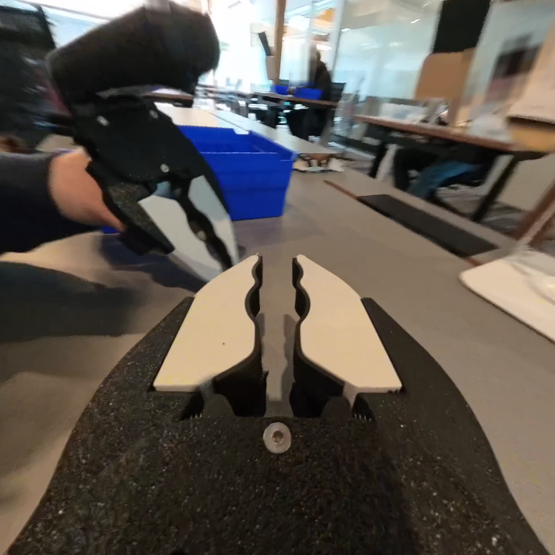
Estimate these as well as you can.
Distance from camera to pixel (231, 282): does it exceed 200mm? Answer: no
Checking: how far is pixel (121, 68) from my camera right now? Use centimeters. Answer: 12.0
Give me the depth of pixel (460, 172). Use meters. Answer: 1.796
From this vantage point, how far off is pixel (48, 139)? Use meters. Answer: 0.538
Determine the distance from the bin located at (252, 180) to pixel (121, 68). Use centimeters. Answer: 22.1
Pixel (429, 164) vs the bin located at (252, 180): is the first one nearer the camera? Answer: no
